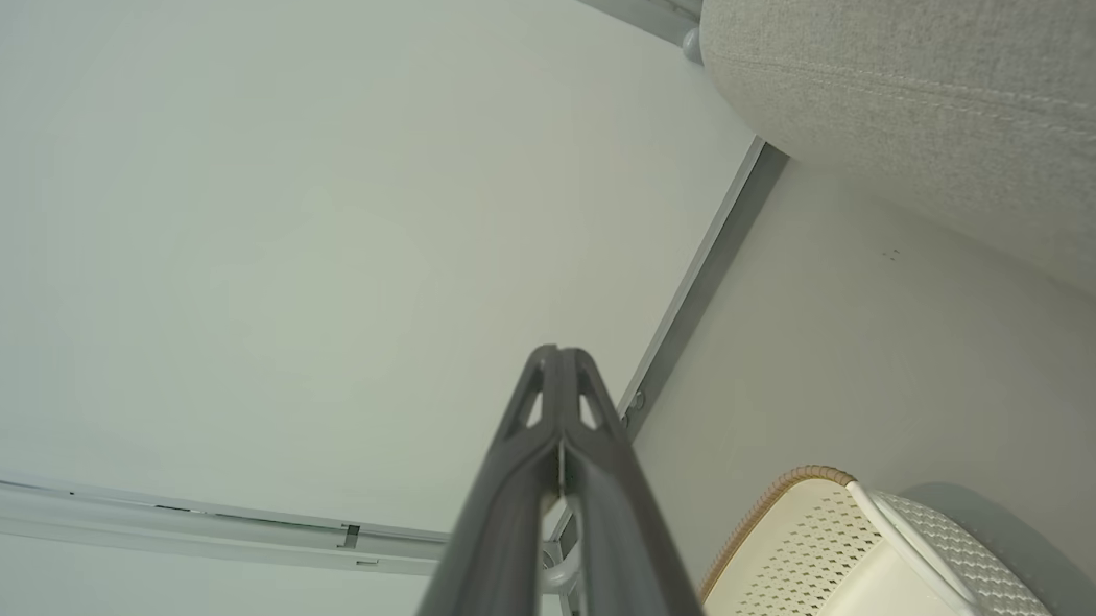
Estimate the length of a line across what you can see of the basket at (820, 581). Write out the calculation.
Actual span ≈ 24.5 cm
Opposite edges: (705, 581), (1020, 581)
Span in the image = 1020 − 705 = 315 px
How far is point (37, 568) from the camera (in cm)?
70.8
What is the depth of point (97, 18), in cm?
55.8
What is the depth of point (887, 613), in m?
0.469
